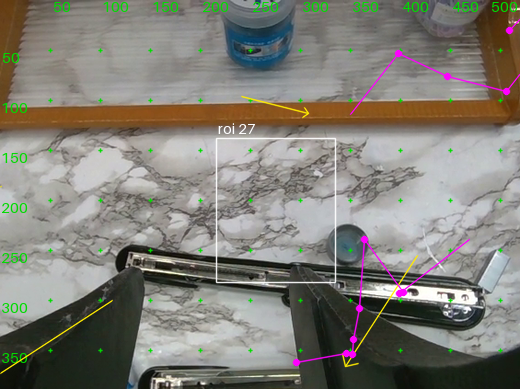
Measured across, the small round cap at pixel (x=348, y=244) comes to 34 millimeters.
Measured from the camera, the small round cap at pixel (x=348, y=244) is 333 millimeters away.
